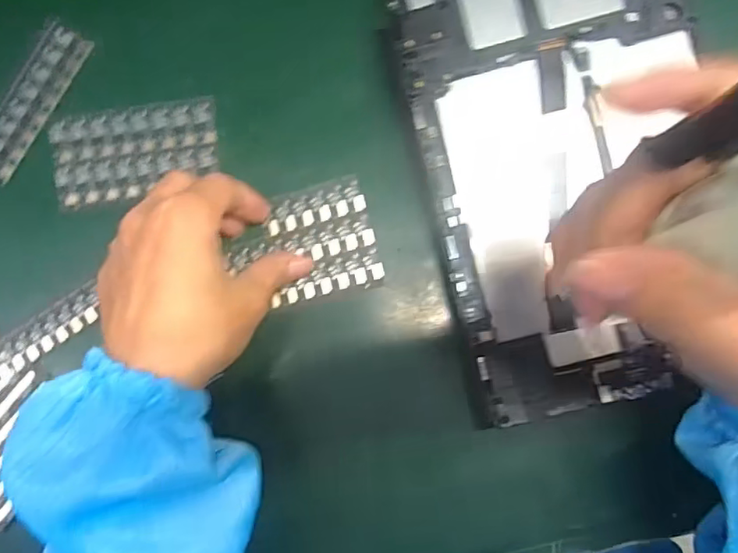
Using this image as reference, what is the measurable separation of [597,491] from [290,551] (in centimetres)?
17.8

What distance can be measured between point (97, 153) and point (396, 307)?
19.2 centimetres

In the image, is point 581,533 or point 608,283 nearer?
point 608,283

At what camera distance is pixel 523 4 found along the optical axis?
1.026 feet

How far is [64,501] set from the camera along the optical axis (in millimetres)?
209

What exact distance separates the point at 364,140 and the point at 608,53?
13.3cm

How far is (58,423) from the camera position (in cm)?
22.7

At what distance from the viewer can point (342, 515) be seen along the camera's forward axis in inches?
12.30

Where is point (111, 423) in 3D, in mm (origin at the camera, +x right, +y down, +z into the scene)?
(-106, 61, 222)

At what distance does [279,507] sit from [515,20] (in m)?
0.29

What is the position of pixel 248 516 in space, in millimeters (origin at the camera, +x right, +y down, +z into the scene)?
(-58, 116, 254)

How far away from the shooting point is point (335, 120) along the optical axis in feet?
1.13

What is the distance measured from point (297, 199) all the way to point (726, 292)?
0.23 metres

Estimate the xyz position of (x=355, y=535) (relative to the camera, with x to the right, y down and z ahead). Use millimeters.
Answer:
(-8, 153, 311)

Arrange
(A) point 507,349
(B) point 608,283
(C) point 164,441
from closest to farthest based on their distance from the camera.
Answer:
(B) point 608,283
(C) point 164,441
(A) point 507,349

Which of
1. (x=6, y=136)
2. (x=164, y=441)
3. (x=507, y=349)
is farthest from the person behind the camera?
(x=6, y=136)

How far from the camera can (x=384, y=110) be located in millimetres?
340

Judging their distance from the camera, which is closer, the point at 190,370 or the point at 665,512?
the point at 190,370

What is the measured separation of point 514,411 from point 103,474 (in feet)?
0.65

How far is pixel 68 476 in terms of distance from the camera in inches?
8.43

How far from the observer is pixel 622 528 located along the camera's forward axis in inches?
12.02

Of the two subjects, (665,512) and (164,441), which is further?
(665,512)

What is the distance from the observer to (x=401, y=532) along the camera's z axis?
0.31 meters
